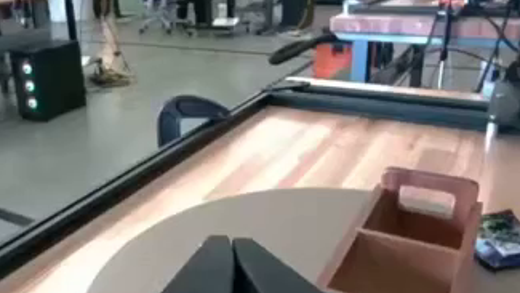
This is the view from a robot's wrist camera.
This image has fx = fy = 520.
Relative to my fingertips, how far to the side is the wooden tray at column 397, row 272 (centimetres)?
right by 12.6 cm
How far must the arm move sideways so the gripper is aligned with the dark blue tea packet at column 511, row 244 (centimetres)?
right by 23.9 cm
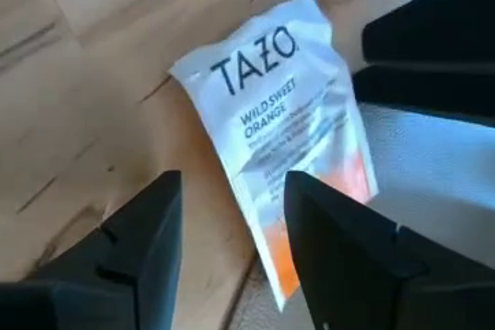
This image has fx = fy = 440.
Relative to my fingertips, how far to the side is the white Tazo packet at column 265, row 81 (centimetres)?
right by 0.9 cm
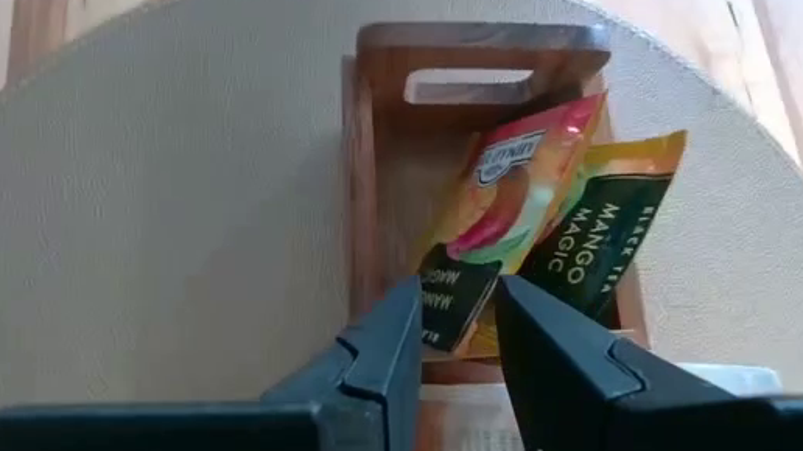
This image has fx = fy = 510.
Relative to my fingertips, how far to the side is the packet at column 581, row 255 (centimetres)?
right by 3.3 cm
